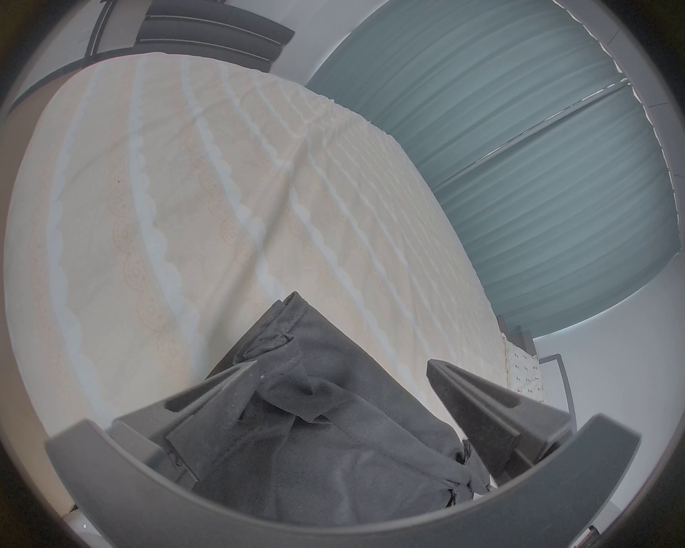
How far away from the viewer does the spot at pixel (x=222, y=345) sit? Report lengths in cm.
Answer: 10.4 cm
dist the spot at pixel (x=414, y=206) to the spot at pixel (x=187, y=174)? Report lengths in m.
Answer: 0.592 m
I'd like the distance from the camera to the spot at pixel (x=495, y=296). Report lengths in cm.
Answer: 139.4 cm
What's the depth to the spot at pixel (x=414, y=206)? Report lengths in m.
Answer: 0.560 m
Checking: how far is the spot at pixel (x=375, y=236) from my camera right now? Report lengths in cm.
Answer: 29.5 cm
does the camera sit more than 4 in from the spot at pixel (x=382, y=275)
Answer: yes
